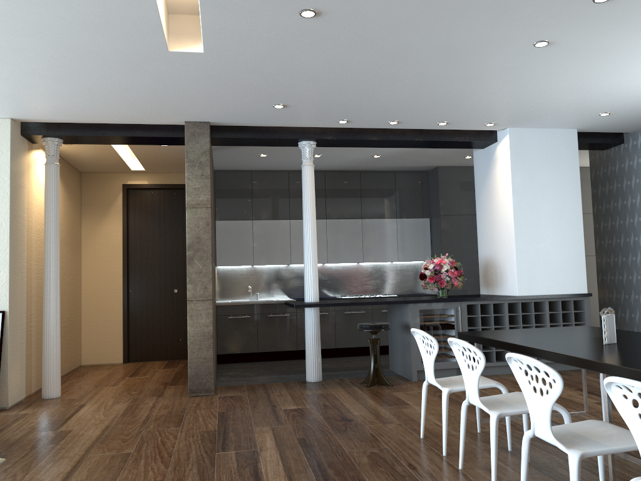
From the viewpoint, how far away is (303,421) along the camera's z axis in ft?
15.6

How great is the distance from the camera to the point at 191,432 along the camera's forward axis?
14.8ft

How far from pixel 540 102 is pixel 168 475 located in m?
4.99

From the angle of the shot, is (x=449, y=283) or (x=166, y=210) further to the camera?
(x=166, y=210)

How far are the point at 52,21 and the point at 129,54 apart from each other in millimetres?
663

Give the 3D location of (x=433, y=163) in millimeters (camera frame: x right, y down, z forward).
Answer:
(1807, -1226, 8876)

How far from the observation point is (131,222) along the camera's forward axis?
8.86 metres

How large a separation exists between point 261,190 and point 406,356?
3.75 meters

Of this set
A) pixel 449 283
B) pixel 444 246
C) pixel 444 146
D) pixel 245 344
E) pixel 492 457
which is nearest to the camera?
pixel 492 457

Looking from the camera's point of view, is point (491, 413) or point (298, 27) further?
point (298, 27)

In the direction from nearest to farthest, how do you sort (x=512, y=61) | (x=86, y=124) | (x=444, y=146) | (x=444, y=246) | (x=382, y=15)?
(x=382, y=15)
(x=512, y=61)
(x=86, y=124)
(x=444, y=146)
(x=444, y=246)

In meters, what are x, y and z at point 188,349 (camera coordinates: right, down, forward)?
(-1.42, 1.17, 5.96)

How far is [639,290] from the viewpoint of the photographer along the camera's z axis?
23.6ft

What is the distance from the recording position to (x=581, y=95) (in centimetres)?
567

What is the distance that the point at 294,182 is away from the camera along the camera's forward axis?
9035 millimetres

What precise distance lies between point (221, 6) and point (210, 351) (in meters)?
3.66

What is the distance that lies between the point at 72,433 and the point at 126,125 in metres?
3.38

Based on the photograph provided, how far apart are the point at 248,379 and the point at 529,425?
3540 mm

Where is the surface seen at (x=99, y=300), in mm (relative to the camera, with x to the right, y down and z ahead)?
(-3423, 927, 8610)

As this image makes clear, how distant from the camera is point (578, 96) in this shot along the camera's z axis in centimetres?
570

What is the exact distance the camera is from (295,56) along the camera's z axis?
4461mm

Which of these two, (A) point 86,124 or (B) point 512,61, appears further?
(A) point 86,124

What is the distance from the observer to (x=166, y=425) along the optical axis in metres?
4.75
